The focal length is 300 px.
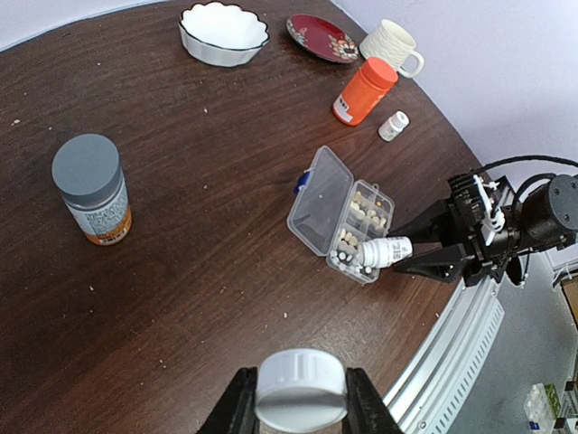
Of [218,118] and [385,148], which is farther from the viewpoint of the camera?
[385,148]

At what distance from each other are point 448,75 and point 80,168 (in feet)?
2.48

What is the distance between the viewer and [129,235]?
0.27 meters

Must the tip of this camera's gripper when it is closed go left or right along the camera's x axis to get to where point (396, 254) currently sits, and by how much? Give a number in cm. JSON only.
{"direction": "right", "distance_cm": 10.5}

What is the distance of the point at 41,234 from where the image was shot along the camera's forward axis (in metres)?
0.23

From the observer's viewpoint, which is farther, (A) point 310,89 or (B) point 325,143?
(A) point 310,89

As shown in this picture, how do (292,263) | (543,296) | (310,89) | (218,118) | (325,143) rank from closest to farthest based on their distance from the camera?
(292,263) → (218,118) → (325,143) → (310,89) → (543,296)

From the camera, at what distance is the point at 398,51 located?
0.52 metres

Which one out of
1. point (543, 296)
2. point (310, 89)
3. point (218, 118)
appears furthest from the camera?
point (543, 296)

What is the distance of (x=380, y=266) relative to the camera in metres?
0.32

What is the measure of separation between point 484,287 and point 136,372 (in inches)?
20.65

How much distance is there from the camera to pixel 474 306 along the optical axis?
42.7 cm

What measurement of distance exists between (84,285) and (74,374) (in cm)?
8.5

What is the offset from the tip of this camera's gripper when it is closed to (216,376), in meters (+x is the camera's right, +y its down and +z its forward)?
(-0.077, 0.087, 0.161)

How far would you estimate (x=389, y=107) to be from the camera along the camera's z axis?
531mm

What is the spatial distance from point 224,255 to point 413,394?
28.8cm

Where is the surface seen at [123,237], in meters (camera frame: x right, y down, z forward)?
(-0.167, 0.011, 0.259)

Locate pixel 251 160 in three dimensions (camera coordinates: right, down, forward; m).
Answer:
(-0.055, -0.079, 0.359)

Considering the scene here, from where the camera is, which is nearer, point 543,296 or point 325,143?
point 325,143

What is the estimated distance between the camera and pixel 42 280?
8.48 inches

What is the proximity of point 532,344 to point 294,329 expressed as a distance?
0.54 m

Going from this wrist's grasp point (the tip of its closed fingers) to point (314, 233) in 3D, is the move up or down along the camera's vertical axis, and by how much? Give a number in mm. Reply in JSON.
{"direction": "up", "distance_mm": 45}

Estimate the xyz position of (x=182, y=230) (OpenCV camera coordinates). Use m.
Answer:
(-0.116, 0.004, 0.295)

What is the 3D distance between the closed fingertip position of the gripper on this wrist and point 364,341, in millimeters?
261

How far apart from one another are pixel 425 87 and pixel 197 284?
708 mm

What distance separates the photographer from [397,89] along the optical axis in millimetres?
578

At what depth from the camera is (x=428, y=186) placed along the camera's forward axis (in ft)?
1.59
